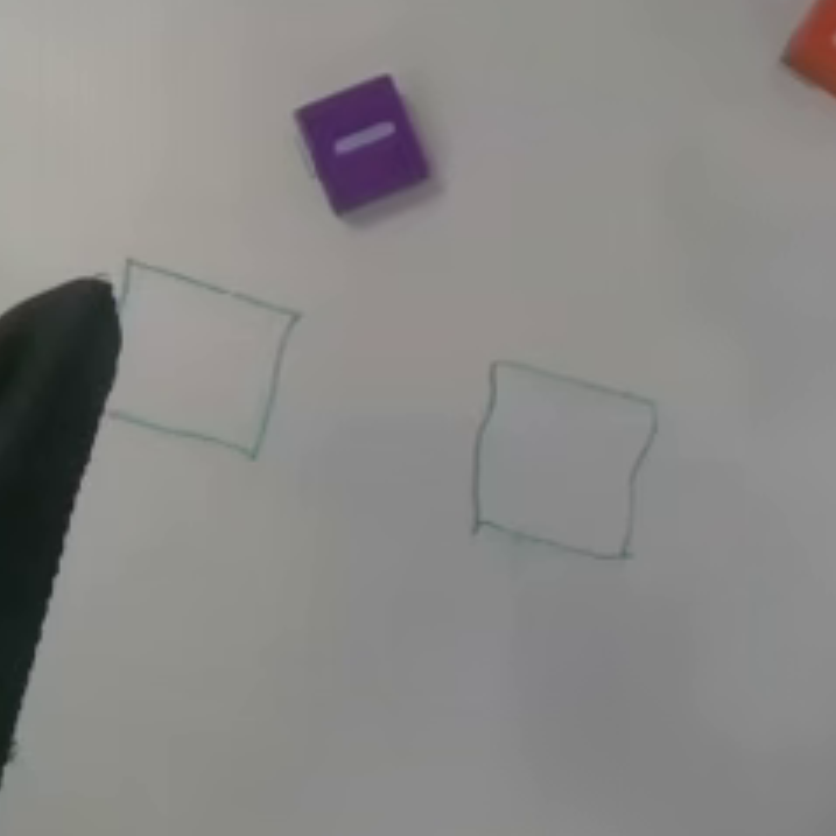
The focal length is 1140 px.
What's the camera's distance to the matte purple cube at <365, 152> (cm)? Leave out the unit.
31.8
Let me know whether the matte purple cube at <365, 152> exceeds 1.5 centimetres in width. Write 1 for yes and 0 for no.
1
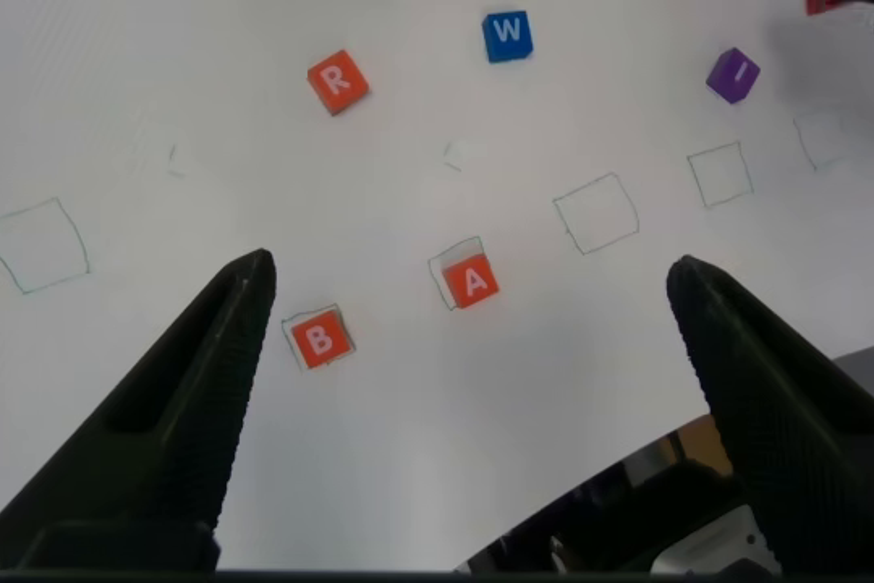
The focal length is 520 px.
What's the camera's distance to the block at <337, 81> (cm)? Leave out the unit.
34.4
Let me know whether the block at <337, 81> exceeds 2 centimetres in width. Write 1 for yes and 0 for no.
1
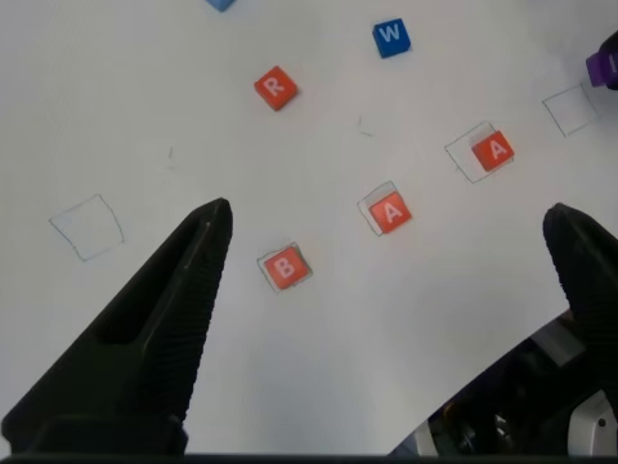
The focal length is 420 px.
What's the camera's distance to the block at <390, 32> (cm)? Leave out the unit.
41.3
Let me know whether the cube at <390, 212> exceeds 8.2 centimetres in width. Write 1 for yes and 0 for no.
0
